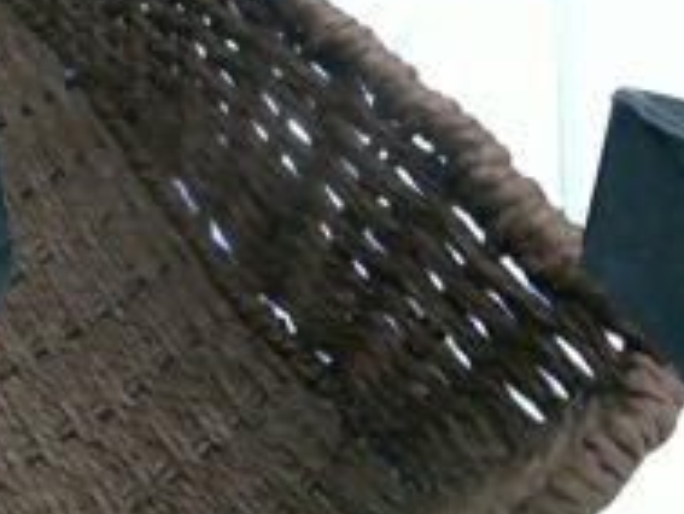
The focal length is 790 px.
* **depth of pixel <121, 273> (millimetres):** 239
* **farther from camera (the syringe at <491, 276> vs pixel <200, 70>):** Not in frame.
* **distance from pixel <103, 70> to pixel <544, 475> (millimetres):** 191
